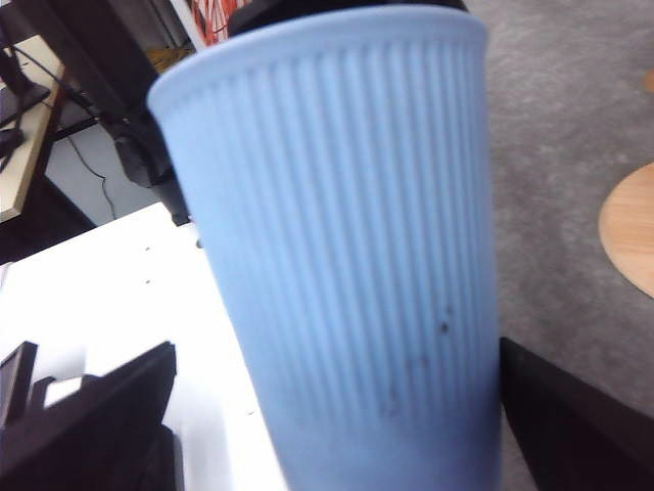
(1) Which is nearer in depth, the spot at (43, 422) or the spot at (637, 266)? Answer in JSON.
Solution: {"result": "spot at (43, 422)"}
(2) If I'm looking through this camera, how far away is the spot at (607, 138)? Use inches. Round it. Answer in JSON.
Solution: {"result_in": 16}
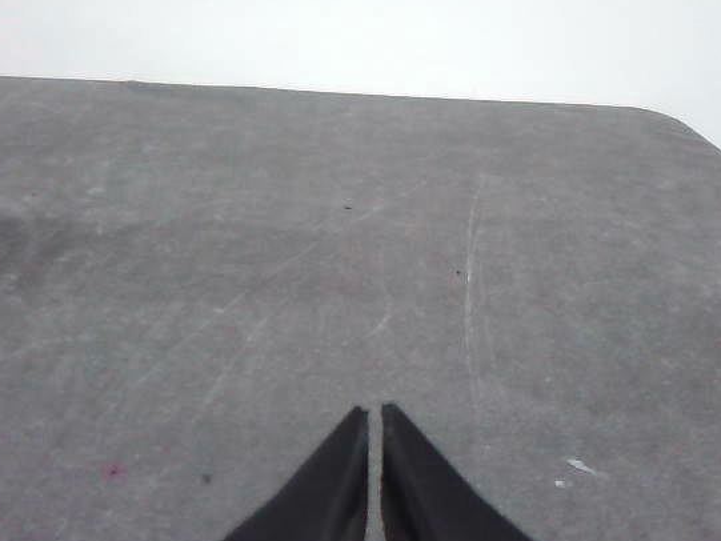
(3) Which is nearer in depth, the spot at (181, 248) or the spot at (220, 516)? Answer in JSON.
Solution: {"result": "spot at (220, 516)"}
(4) If I'm looking through this camera, how far away is the spot at (359, 0)? Use inches. Round it. Answer in JSON.
Solution: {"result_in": 26}
